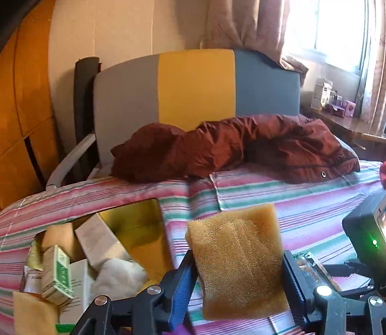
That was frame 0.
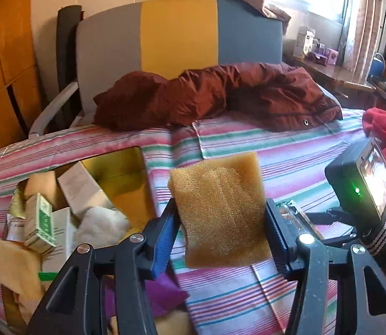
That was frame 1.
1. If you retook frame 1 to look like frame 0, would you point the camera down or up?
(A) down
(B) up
(B) up
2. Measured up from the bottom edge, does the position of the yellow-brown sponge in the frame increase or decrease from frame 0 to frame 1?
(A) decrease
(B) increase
(B) increase
